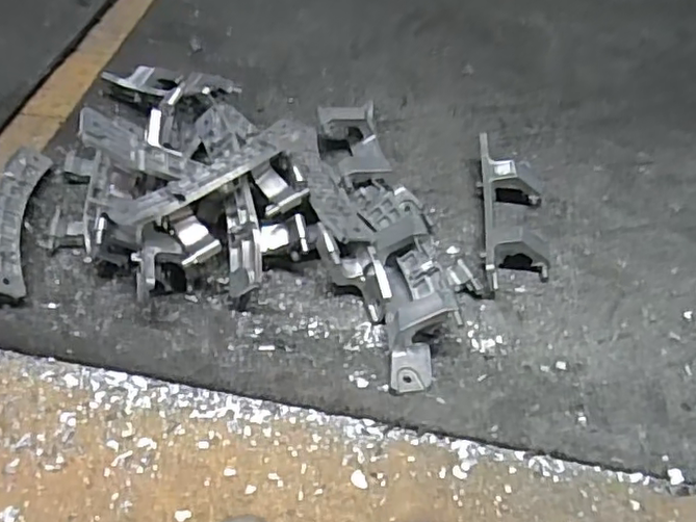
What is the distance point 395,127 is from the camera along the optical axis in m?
0.616

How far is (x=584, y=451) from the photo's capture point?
40.4 cm

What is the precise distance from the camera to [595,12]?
77.3cm

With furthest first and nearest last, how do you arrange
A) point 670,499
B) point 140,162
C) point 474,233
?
point 474,233 → point 140,162 → point 670,499

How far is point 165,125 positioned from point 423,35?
33.5cm

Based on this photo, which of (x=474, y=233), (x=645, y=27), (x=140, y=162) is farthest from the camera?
(x=645, y=27)

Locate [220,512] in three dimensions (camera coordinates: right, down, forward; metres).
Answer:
(-0.075, 0.148, 0.375)

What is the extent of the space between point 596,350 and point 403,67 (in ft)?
1.200

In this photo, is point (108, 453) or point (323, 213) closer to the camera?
point (108, 453)

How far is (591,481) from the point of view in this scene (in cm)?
39.6

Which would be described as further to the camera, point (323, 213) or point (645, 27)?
point (645, 27)

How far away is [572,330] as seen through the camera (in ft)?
1.568

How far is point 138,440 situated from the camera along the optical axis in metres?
0.403

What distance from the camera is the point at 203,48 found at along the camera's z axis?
68.6 cm

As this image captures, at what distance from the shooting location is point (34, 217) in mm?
525

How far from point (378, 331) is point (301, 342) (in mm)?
58

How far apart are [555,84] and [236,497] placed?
51.7 centimetres

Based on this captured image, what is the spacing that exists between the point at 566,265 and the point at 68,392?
38.4cm

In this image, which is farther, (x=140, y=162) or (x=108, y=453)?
(x=140, y=162)

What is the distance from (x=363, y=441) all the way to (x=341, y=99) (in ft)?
1.190

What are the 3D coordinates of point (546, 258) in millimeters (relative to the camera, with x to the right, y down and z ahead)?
(161, -2, 517)

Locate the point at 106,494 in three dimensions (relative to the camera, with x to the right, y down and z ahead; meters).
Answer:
(-0.144, 0.139, 0.380)

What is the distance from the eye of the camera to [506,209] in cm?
55.9
